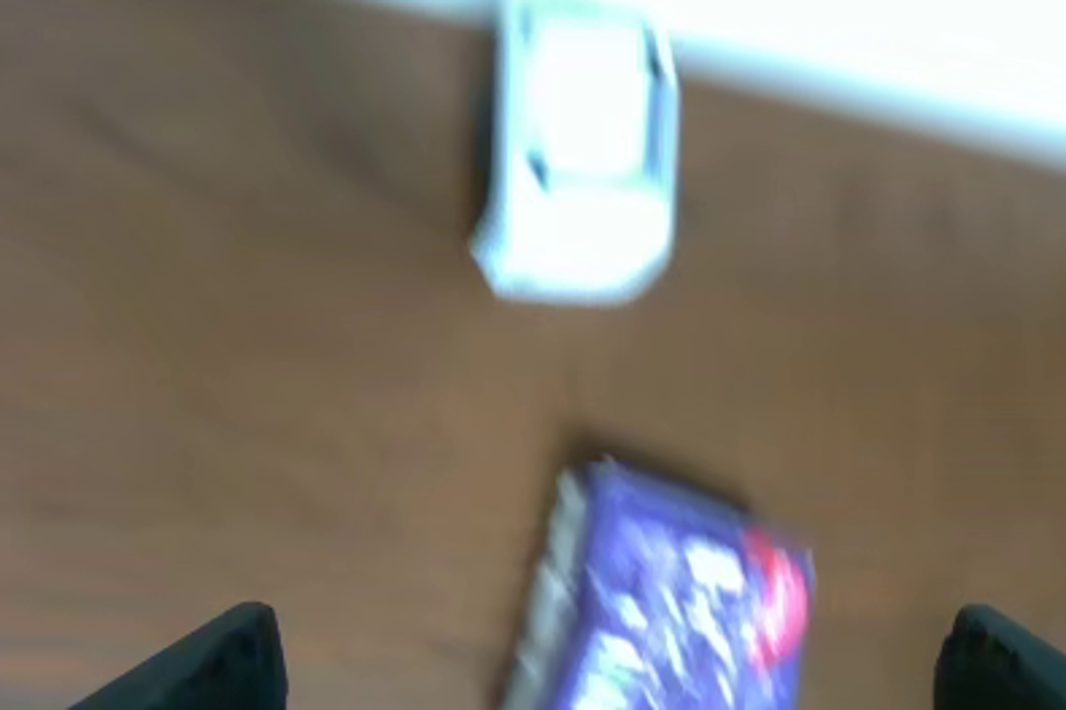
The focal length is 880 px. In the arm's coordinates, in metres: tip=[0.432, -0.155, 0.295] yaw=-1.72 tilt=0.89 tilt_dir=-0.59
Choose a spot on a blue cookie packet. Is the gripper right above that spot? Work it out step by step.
Blue cookie packet: pixel (649, 703)
Where the gripper would land: (246, 635)
Offset right in the image ≈ 0.154 m
Offset up in the image ≈ -0.025 m
Image right, in the arm's axes = (cos(yaw), sin(yaw)) = (cos(-1.72), sin(-1.72)) = (-0.149, -0.989)
Image up, in the arm's axes = (-sin(yaw), cos(yaw)) = (0.989, -0.149)
Move = offset right * image right + offset up * image up = 0.154 * (-0.149, -0.989) + (-0.025) * (0.989, -0.149) = (-0.048, -0.149) m
Target = tip + move = (0.432, -0.155) + (-0.048, -0.149) = (0.384, -0.304) m
Distance to move = sqrt((-0.048)^2 + (-0.149)^2) = 0.157 m
Lined up (within 0.02 m)? 0.157 >= 0.02, so no
